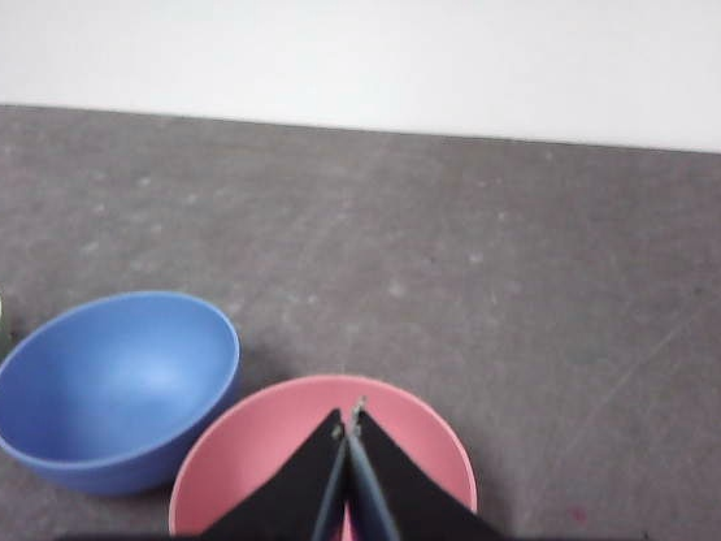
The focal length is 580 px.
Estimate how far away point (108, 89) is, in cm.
87.7
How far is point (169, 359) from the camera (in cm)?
43.1
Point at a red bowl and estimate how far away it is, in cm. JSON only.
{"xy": [240, 451], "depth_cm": 33.6}
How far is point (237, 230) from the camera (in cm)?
61.4
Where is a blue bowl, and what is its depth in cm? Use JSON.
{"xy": [101, 399], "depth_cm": 41.7}
